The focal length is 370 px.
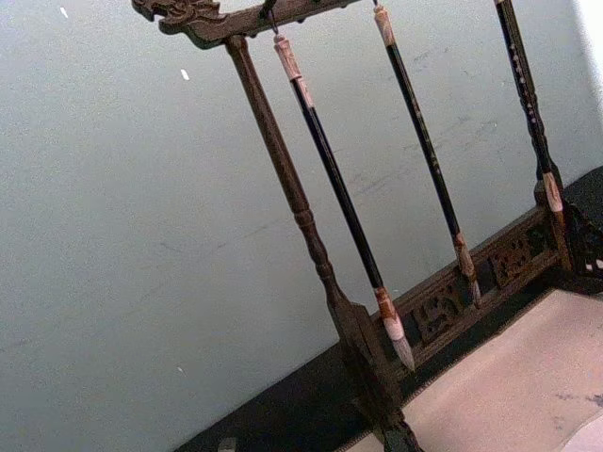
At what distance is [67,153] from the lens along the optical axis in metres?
0.343

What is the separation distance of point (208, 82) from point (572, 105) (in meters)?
0.531

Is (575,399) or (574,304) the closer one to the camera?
(575,399)

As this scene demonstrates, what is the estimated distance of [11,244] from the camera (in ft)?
1.091

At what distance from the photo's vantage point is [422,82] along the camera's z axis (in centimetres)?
46.5

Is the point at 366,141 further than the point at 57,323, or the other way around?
the point at 366,141

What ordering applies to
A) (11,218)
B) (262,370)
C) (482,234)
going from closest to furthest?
(11,218), (262,370), (482,234)

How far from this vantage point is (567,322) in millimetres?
234

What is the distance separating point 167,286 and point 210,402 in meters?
0.133

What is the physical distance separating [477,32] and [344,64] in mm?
207

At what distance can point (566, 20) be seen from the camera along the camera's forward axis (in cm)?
54.4

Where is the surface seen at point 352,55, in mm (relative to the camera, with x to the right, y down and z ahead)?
(58, -194, 433)

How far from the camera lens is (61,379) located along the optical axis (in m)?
0.348

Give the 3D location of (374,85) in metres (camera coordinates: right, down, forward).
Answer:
(0.086, -0.162, 0.444)

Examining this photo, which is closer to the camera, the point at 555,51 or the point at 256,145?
the point at 256,145

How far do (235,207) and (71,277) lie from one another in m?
0.169

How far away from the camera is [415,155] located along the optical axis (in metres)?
0.464

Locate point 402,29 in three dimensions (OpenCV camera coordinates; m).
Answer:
(0.123, -0.235, 0.453)

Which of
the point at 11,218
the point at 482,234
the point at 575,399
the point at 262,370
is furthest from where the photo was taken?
the point at 482,234

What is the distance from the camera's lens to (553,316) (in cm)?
24.4

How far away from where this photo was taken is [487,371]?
0.758 feet

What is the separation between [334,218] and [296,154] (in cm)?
8.5

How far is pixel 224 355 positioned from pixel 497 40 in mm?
534
